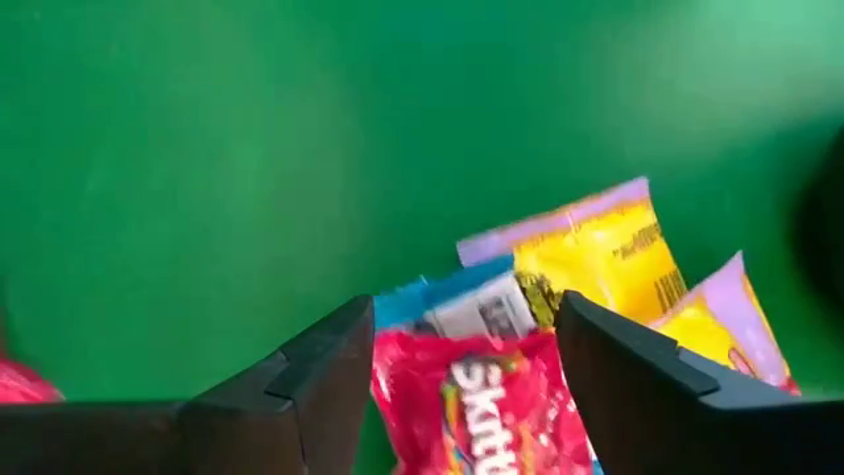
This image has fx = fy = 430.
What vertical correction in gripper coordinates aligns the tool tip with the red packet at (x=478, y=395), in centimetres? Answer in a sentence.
The up/down move of the end effector in its own frame that lines it up with the red packet at (x=478, y=395) is 3.5 cm down.
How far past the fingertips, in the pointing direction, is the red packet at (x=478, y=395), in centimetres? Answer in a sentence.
Ignoring sideways offset, the red packet at (x=478, y=395) is ahead of the fingertips along the approach axis by 1.0 cm.
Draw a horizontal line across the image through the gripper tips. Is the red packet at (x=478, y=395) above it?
No.
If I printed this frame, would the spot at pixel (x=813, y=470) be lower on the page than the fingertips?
Yes.
